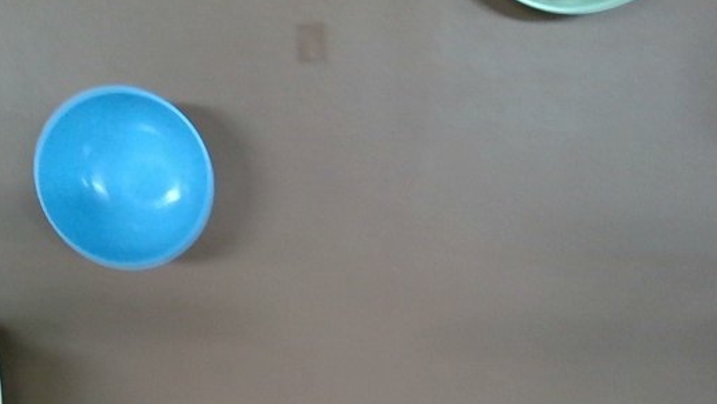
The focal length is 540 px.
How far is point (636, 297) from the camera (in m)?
0.48
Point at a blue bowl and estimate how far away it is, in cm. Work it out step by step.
Position in the image: (124, 182)
Edge pixels: (124, 86), (124, 268)
Apparent size = 268 − 86 = 182 px
True size ≈ 13.6 cm
Depth = focal length × true size / apparent size = 540 × 13.6 / 182 = 40.4 cm
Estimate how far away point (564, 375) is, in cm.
49.8
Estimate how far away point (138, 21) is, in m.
0.42
